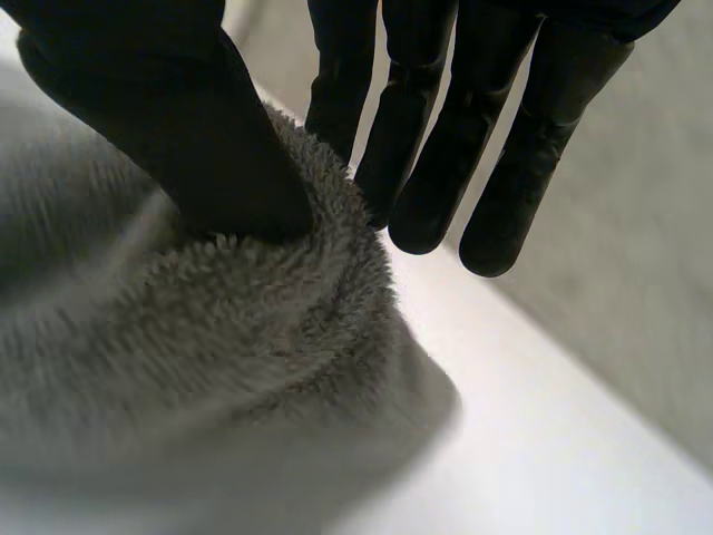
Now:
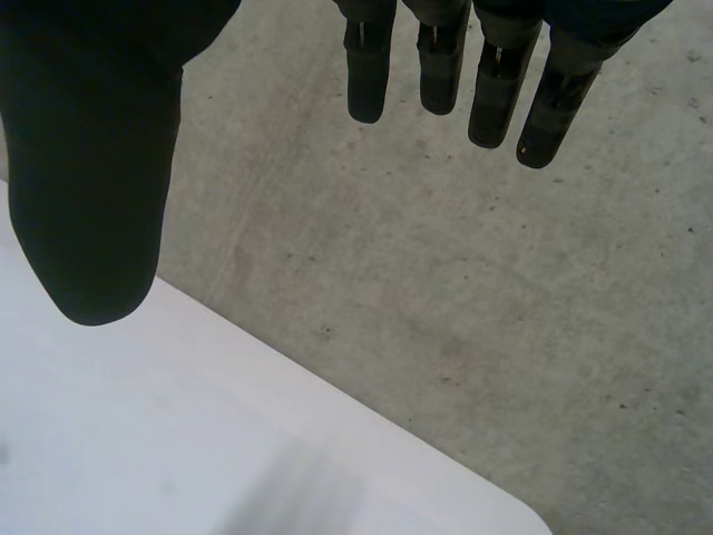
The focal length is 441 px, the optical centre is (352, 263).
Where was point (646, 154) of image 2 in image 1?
out of view
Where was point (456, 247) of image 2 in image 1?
out of view
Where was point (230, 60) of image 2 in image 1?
out of view
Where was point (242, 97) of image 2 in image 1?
out of view
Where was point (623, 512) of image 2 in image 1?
out of view
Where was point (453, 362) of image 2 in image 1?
out of view
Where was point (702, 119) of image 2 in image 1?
out of view
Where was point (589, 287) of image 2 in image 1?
out of view
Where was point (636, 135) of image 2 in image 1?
out of view
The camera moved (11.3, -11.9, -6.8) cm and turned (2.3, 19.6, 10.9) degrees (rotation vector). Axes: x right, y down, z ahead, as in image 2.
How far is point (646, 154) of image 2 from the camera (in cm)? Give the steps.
Same point in image 1: out of view, so can't triangulate
Estimated depth ≈ 58.4 cm
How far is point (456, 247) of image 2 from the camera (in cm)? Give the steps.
Same point in image 1: out of view, so can't triangulate
Estimated depth ≈ 65.5 cm
